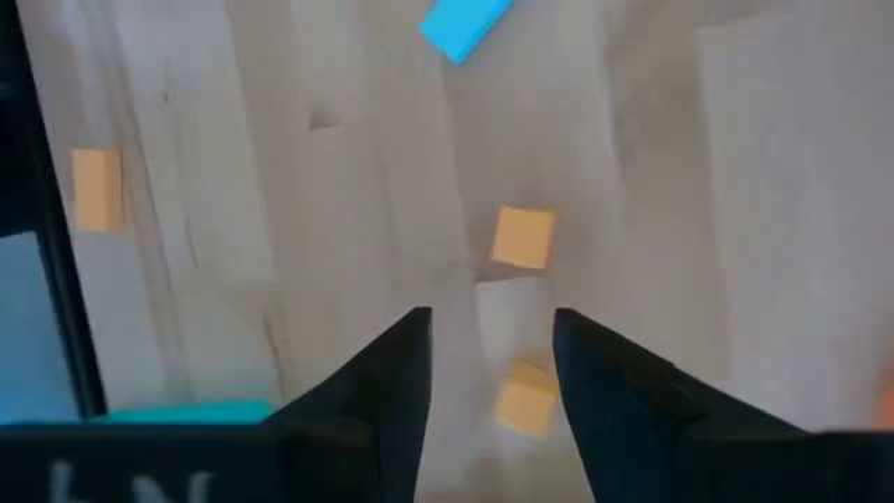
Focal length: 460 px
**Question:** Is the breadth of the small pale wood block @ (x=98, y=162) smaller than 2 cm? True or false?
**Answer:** False.

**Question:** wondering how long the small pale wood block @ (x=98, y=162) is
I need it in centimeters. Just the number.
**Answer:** 6.1

